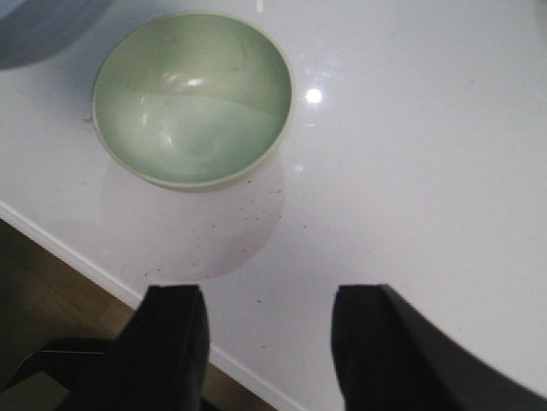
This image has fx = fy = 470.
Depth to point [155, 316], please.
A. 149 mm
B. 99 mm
B
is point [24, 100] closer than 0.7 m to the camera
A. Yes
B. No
A
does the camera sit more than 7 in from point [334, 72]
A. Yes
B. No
A
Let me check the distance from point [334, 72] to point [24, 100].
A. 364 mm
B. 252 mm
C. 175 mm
B
